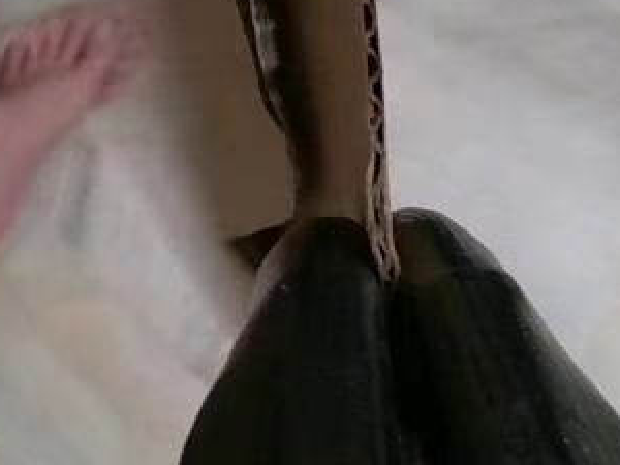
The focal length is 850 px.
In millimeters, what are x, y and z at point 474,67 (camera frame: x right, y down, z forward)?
(142, -143, 721)

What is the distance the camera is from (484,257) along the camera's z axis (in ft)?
0.253

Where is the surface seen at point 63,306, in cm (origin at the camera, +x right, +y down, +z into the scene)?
(-20.0, 6.0, 69.3)

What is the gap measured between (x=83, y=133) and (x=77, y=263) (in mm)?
113

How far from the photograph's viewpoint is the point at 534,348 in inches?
2.66

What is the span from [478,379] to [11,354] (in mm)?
676

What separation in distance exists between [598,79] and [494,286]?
2.286 feet

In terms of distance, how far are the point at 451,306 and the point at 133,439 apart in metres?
0.625

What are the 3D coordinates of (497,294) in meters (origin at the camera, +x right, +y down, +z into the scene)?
(0.016, 0.005, 0.071)

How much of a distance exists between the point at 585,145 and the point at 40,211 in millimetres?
460

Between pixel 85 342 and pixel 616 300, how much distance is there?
42.2cm

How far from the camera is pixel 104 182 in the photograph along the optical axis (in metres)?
0.715

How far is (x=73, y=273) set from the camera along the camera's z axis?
69.9cm

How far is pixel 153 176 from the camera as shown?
27.99 inches

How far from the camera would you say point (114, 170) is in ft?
2.350

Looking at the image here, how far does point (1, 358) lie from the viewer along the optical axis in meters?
0.688

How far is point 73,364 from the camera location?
2.221ft

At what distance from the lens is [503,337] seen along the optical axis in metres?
0.068
